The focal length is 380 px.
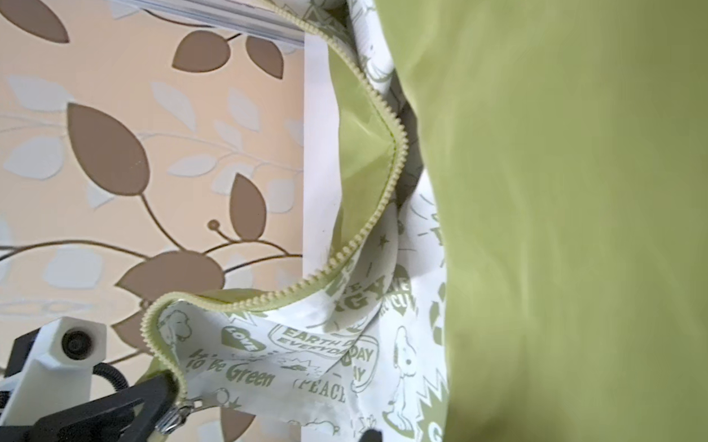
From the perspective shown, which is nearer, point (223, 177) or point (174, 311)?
point (174, 311)

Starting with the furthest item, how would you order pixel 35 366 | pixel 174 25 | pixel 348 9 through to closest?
pixel 174 25, pixel 35 366, pixel 348 9

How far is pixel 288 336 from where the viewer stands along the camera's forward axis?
246 mm

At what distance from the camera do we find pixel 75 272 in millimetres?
621

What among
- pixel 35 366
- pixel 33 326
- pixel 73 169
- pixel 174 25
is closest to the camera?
pixel 35 366

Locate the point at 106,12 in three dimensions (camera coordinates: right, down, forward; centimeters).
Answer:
(-37.7, -30.9, 70.6)

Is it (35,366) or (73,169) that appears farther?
(73,169)

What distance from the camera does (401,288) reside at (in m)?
0.214

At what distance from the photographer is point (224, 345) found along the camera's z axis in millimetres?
257

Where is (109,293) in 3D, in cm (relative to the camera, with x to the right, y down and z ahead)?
(-33.7, 9.8, 62.5)

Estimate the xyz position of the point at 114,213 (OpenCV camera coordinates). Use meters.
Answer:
(-0.341, -0.008, 0.648)

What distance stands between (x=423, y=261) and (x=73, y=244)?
1.982 feet

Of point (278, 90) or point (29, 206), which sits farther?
point (278, 90)

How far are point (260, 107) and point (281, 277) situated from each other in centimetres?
28.9

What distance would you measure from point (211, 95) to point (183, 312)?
575 mm

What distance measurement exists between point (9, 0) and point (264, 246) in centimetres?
48.0

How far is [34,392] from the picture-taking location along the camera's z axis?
28.0cm

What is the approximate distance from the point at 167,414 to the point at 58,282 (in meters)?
0.474

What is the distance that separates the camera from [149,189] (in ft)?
2.185

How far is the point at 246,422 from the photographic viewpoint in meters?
0.633

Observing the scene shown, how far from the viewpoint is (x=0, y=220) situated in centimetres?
61.4

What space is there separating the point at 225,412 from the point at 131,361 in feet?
0.487

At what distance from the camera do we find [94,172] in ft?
2.140
